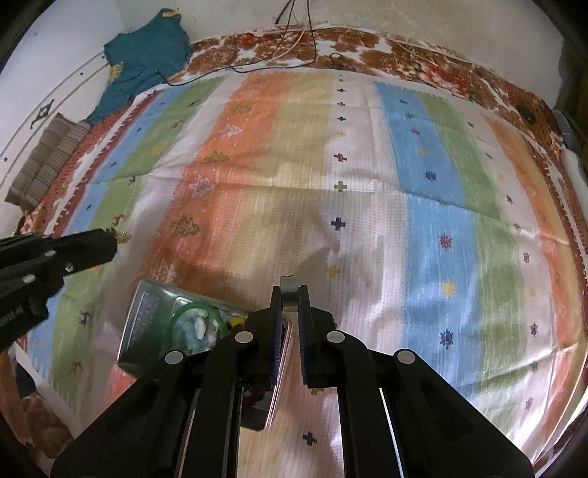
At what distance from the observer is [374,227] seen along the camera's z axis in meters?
0.248

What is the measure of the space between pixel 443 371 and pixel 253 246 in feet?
0.838

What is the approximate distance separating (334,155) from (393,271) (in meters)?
0.181

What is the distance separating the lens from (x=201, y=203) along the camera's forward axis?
0.934ft

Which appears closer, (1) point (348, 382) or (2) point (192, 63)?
(1) point (348, 382)

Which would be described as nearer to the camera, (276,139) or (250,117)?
(276,139)

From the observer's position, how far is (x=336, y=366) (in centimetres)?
6.9

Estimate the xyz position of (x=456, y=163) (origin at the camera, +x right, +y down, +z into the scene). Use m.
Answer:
(0.285, -0.135, 0.301)

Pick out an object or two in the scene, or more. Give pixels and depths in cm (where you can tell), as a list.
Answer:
- shallow steel tray (142, 324): 16.6 cm
- green bangle (195, 324)
- striped cushion (48, 162)

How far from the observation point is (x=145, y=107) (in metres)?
0.461

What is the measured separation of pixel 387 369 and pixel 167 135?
0.491 m

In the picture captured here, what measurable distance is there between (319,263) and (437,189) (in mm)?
210

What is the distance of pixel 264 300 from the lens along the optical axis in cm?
22.6

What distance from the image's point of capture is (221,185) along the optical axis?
0.968ft

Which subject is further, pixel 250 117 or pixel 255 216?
pixel 250 117

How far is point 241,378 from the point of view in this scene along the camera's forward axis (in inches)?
2.52

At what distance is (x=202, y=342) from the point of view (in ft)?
0.656

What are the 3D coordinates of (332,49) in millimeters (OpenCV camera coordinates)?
(123, -606, 518)
